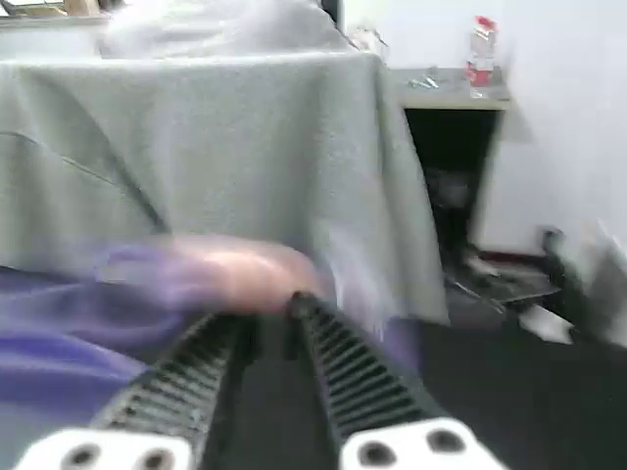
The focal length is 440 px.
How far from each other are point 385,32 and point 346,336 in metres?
1.685

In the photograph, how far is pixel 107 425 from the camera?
79mm

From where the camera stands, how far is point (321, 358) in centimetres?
10.0

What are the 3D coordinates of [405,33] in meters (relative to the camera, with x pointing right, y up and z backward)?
(0.343, 0.694, -1.574)

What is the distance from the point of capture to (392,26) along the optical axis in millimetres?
1579

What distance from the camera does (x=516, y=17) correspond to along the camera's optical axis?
1.377 metres

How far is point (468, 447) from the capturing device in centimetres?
7.4

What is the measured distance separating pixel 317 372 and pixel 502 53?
1.607m

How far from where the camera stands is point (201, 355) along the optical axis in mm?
100

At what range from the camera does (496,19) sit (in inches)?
55.92

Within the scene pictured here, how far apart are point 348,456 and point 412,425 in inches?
0.57

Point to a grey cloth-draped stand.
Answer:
(195, 127)

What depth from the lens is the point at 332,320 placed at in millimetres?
113

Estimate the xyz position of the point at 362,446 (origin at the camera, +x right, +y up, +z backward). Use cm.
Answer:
(0.9, -3.6, -7.5)
